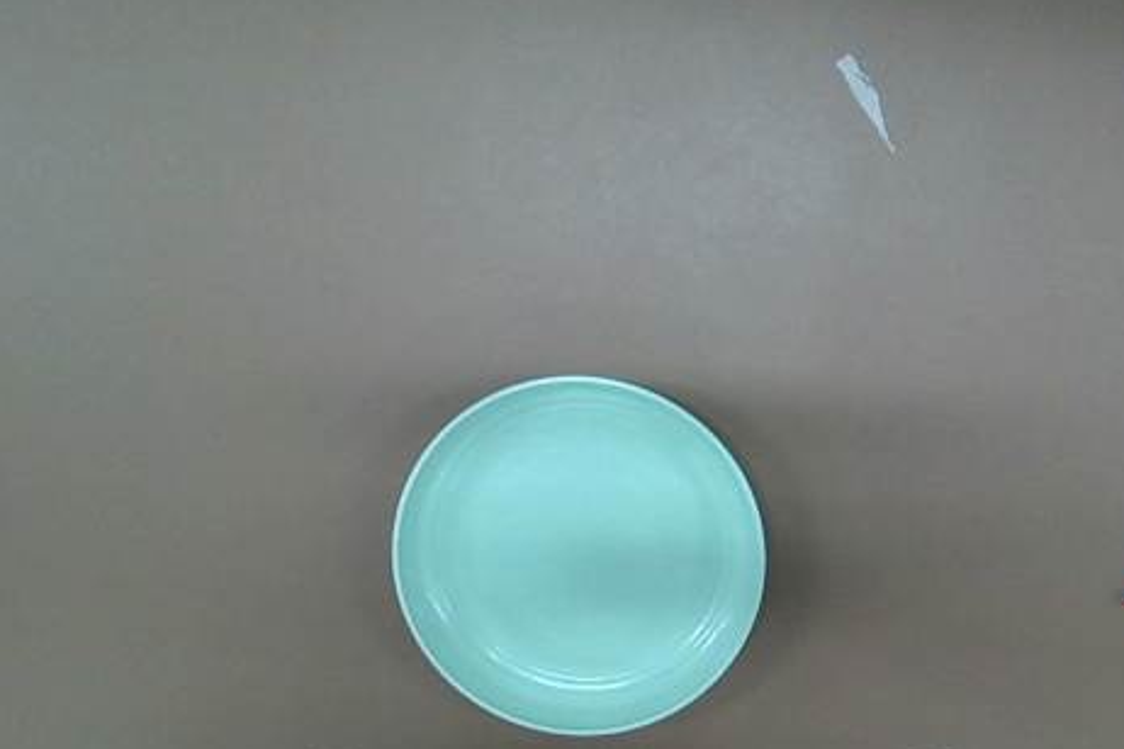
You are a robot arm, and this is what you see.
Moving the green plate located at [577, 545] horizontally to reach the paper scrap: right or left?
right
Fingers open to 49 cm. Is the green plate located at [577, 545] narrow enough for them? True or false?
true
To get to the paper scrap, what vertical direction in the photo does the green plate located at [577, 545] need to move in?
up
